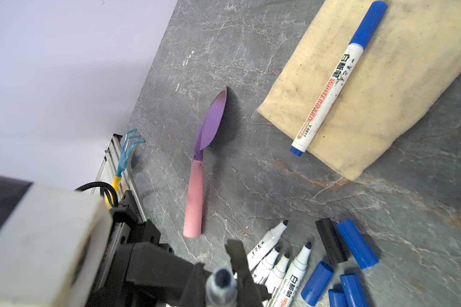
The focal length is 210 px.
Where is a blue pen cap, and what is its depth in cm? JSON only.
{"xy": [316, 285], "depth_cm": 18.1}
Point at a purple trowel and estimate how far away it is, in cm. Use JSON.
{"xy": [193, 218], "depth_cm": 29.0}
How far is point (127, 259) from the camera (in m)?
0.120
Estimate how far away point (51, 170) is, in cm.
61.0
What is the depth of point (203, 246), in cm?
29.6
